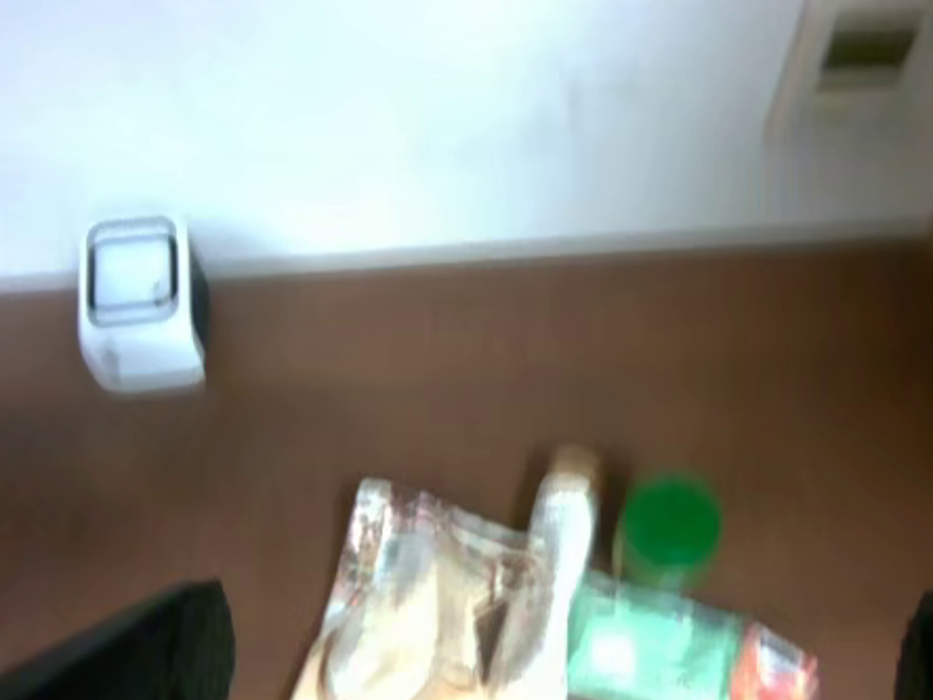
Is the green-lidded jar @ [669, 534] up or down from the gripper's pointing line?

down

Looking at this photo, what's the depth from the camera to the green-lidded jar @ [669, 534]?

around 456 mm

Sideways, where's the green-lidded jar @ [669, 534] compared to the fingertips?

right by 75 mm

